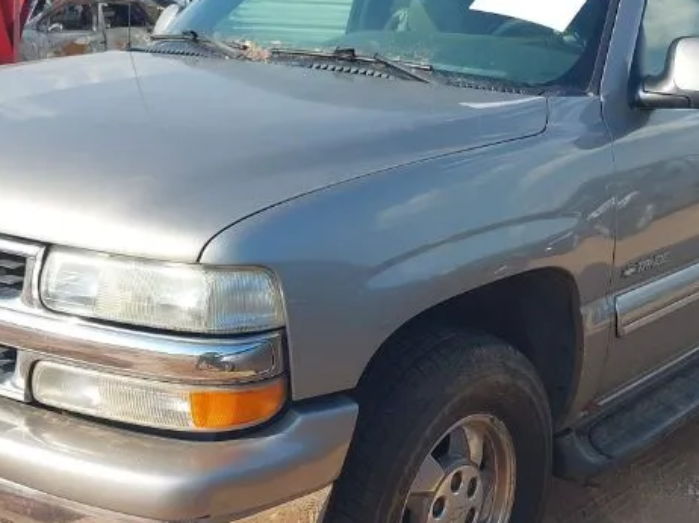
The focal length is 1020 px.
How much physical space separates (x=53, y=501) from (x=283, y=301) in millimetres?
558

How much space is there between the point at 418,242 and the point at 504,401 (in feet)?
1.89

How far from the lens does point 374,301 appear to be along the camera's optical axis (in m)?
2.04

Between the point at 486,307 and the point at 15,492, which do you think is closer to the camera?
the point at 15,492

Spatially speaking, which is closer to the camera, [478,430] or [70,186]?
[70,186]

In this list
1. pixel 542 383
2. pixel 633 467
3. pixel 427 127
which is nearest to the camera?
pixel 427 127

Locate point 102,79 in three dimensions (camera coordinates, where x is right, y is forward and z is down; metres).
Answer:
(-0.68, 2.79, -0.50)

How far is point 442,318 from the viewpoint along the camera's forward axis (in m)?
2.51

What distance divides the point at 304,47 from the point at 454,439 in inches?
51.8

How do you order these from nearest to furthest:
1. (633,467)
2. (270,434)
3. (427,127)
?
(270,434) < (427,127) < (633,467)

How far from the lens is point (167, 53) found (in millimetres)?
3312

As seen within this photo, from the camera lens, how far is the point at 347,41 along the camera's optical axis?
315 cm

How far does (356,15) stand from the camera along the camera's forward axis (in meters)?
3.29

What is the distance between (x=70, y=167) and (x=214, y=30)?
5.04ft

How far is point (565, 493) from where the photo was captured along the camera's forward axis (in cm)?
360

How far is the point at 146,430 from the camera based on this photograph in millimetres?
1924

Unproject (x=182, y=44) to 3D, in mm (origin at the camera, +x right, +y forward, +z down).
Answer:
(-562, 3387, -729)

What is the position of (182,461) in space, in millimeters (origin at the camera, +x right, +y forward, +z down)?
(-301, 1856, 360)

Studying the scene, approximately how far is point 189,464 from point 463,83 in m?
1.44

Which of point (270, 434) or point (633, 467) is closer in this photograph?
point (270, 434)

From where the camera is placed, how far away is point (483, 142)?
95.2 inches

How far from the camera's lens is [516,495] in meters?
2.73

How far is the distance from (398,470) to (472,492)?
0.51 m
